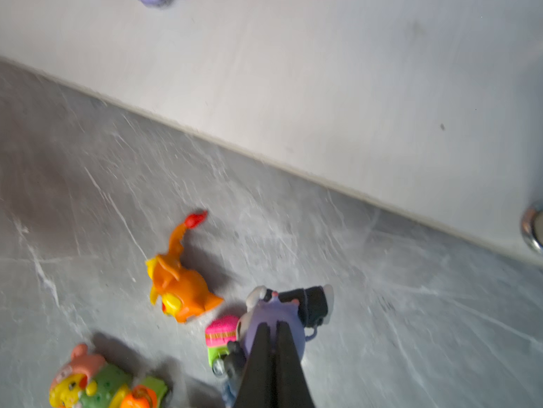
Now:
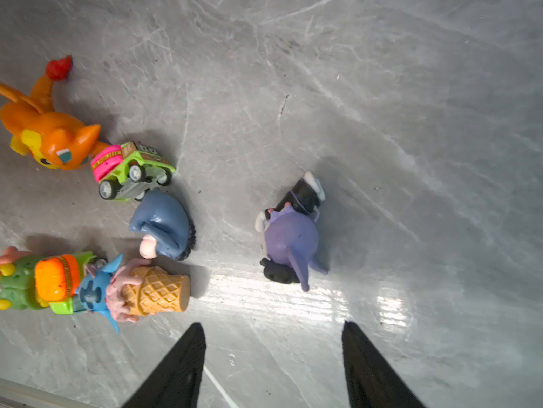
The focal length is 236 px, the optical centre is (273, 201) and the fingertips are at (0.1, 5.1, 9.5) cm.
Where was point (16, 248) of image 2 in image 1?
[85, 345]
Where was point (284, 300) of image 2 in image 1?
out of view
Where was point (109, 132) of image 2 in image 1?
[220, 290]
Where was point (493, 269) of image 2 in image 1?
out of view
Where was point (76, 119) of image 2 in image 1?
[201, 279]
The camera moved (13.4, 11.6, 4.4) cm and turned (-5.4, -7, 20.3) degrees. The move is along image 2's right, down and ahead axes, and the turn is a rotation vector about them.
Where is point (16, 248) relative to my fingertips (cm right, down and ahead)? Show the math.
Match in image 1: (85, 345)
Lens distortion: small
Without the rotation = (85, 345) rotated by (5.4, 7, -20.3) degrees = (185, 352)
Disparity in x = 185 - 16 = 169 px
Pixels from centre = 185 - 273 = -88 px
Depth = (focal length * move right - pixels from centre * move ahead) / disparity = (236 * 13.4 - (-88) * 4.4) / 169 = (3162.4 - (-387.2)) / 169 = 3549.6 / 169 = 21.0 cm
Right of the camera ~ -22.9 cm
Down from the camera ~ 4.0 cm
From the fingertips = (right, down, depth) - fingertips = (-22.9, 4.0, 21.0) - (0.1, 5.1, 9.5) = (-23.0, -1.1, 11.5) cm
Between the fingers? no
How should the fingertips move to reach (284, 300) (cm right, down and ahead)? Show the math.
Match in image 1: out of view, so can't triangulate
Estimated depth ~ 16.6 cm
Right of the camera ~ 0.8 cm
Down from the camera ~ 6.5 cm
From the fingertips = (right, down, depth) - fingertips = (0.8, 6.5, 16.6) - (0.1, 5.1, 9.5) = (0.7, 1.4, 7.1) cm
Between the fingers? no
